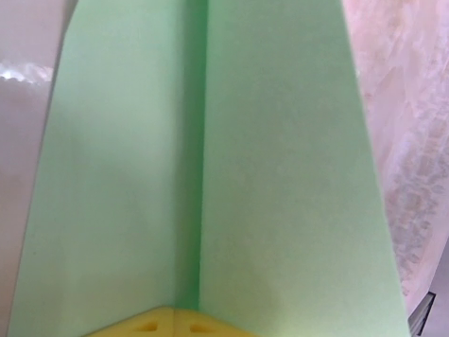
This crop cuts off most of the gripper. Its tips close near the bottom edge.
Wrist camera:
Gripper needs to face the green paper located at (297, 267). What's the shift across and up/down in millimetres?
=> Right: 25 mm and up: 24 mm
